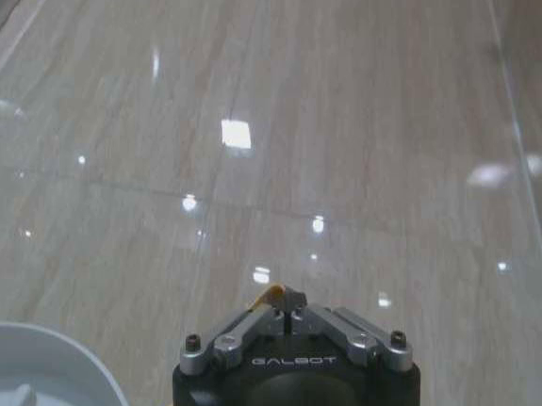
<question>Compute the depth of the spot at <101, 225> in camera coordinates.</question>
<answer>around 0.563 m</answer>
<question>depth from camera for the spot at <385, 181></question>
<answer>around 0.580 m</answer>
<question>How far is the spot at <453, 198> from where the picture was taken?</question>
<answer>around 0.559 m</answer>
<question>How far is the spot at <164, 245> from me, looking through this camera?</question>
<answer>around 0.545 m</answer>
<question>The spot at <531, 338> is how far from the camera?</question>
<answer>around 0.461 m</answer>
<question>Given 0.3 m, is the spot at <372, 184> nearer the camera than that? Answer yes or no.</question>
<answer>no</answer>
